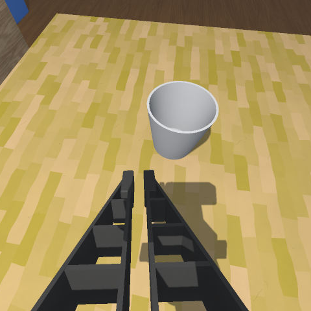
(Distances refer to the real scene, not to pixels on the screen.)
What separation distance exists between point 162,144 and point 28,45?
6.783 ft

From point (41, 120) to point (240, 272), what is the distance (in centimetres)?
37.6

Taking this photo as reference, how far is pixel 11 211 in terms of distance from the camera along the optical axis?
24.5 cm

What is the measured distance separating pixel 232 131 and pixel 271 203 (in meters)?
0.129

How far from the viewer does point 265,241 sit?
25.4 cm

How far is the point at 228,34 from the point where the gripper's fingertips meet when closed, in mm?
547

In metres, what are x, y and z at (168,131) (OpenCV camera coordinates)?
(0.015, -0.029, 0.226)

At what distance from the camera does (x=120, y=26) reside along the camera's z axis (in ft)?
1.632

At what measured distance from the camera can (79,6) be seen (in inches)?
81.43

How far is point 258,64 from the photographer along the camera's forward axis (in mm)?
444

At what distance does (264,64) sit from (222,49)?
0.102 m

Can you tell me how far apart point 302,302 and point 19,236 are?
34.3cm

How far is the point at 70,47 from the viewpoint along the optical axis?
0.440 meters

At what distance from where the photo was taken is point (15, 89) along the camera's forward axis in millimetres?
359

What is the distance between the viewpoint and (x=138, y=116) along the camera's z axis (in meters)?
0.346

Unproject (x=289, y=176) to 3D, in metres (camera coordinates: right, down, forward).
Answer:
(0.202, 0.032, 0.305)

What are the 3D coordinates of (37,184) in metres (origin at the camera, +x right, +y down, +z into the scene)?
(-0.175, 0.043, 0.266)

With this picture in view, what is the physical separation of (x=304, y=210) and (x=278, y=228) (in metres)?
0.051

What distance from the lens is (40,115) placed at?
13.03 inches
